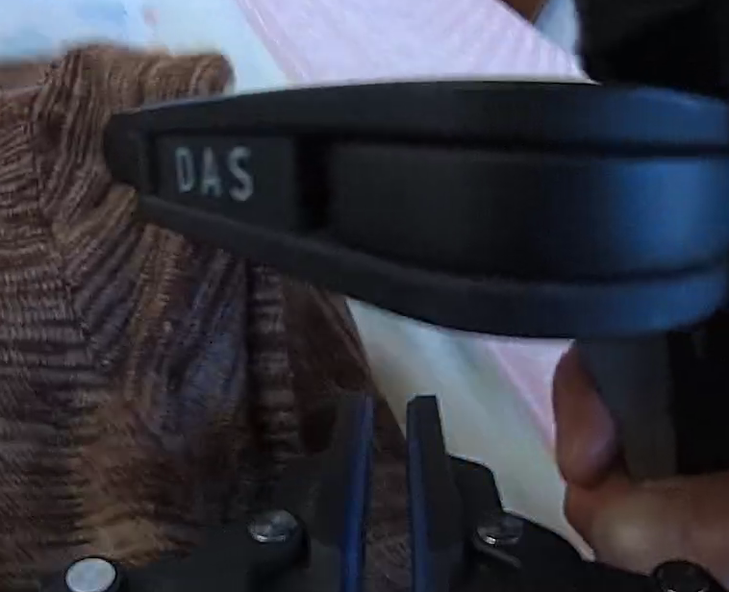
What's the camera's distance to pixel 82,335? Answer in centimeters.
14.3 cm

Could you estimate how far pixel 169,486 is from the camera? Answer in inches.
5.2 in

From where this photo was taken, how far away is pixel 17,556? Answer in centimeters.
10.9 cm

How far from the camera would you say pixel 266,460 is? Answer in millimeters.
147 mm

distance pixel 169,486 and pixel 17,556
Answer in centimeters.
4.3 cm

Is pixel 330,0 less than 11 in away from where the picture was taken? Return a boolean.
False

